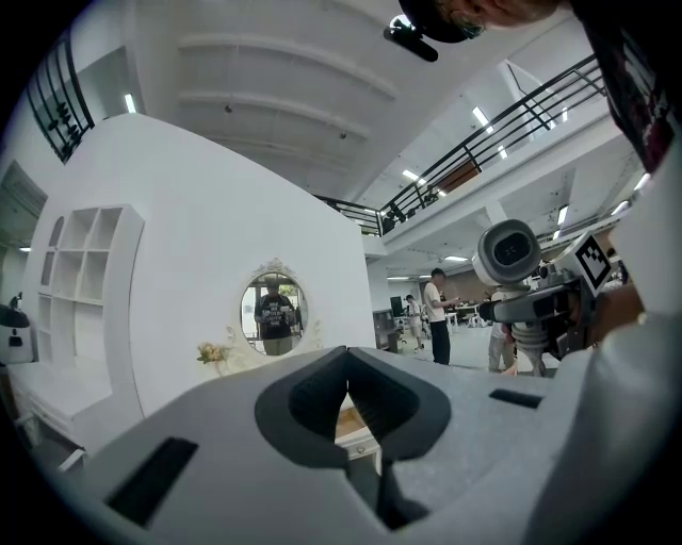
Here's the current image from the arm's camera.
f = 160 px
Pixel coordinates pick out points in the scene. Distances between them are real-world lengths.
- how far the point at (452,150) from the point at (331,196)
Reply in plain English.
- The distance is about 15.3 ft.
- If I'm looking through this camera, how far away is the point at (331,196)? Reply in plain English.
- Maybe 19.9 ft.
- I'd like to know which is nearer the camera: the point at (308,139) or the point at (296,160). Reply in plain English.
- The point at (308,139) is closest.
- Find the distance between the point at (452,150) and the camera. Reply in plain English.
- Somewhere near 7.1 ft.
- Of the point at (310,257) and the point at (292,148), which one is farther from the camera? Reply in plain English.
- The point at (292,148) is further.
- Could you estimate how far the point at (356,211) is from the camera? Reply in plain English.
- Around 13.3 ft.
- The point at (310,257) to the point at (356,211), how far? Reply in plain English.
- Around 10.6 ft, point to point.
